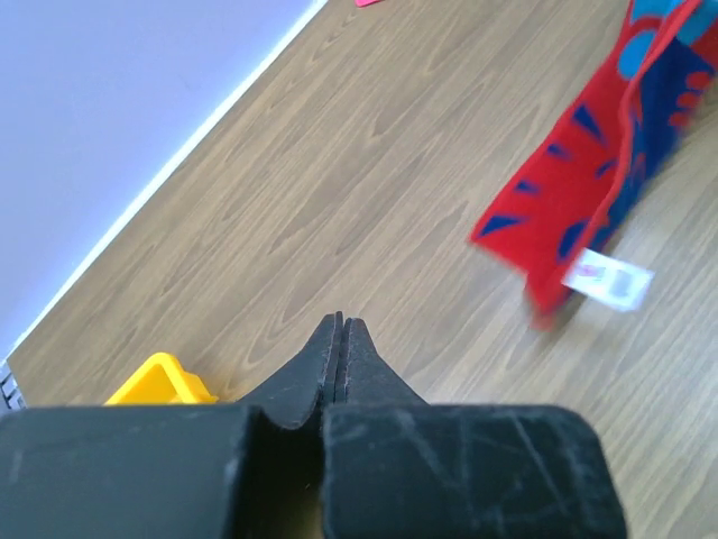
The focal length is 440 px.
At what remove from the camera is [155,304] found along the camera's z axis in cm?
55.1

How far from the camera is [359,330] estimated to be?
0.126m

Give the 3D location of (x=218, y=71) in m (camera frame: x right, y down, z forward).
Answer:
(-0.204, -0.290, 0.619)

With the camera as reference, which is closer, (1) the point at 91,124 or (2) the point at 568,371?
(2) the point at 568,371

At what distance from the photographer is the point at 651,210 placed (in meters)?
0.395

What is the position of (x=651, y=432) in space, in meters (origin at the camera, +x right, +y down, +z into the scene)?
(0.225, 0.122, 0.338)

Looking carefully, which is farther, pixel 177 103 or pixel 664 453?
pixel 177 103

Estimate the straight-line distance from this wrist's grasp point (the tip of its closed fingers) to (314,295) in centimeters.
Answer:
33.3

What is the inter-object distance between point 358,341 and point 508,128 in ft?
1.411

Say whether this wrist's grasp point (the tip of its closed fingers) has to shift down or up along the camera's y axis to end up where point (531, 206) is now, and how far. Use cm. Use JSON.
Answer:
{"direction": "up", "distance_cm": 8.2}

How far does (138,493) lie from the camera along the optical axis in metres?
0.030

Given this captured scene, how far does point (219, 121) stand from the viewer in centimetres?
63.5

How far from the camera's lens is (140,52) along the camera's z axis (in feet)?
1.763

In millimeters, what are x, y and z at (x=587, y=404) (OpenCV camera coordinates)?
(186, 106, 359)

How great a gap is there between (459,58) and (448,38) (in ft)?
0.130

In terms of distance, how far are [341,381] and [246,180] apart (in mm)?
528

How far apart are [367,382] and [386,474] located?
2.27 inches

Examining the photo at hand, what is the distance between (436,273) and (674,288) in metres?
0.204

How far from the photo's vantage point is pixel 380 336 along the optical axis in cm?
43.8

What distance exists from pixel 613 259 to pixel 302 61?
1.593ft

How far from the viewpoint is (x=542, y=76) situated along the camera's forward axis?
0.482 m

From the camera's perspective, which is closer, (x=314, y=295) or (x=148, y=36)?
(x=314, y=295)

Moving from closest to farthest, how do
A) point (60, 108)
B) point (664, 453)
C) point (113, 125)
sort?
point (664, 453) → point (60, 108) → point (113, 125)

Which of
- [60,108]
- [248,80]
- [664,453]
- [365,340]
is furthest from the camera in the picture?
[248,80]

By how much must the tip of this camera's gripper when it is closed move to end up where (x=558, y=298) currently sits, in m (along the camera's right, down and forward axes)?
(0.181, 0.004, 0.241)

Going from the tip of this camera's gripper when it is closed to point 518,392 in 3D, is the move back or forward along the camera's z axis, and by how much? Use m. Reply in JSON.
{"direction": "forward", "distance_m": 0.230}

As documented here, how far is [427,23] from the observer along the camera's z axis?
22.36 inches
